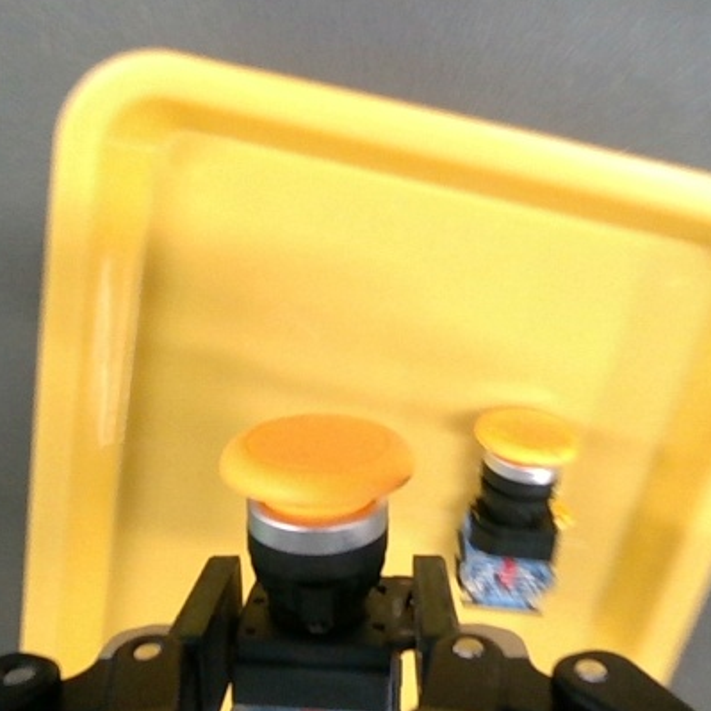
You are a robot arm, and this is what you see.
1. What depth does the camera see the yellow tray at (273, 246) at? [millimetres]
around 267 millimetres
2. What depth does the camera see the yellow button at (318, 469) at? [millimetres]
around 128 millimetres
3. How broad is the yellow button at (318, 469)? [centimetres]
around 3.7 centimetres
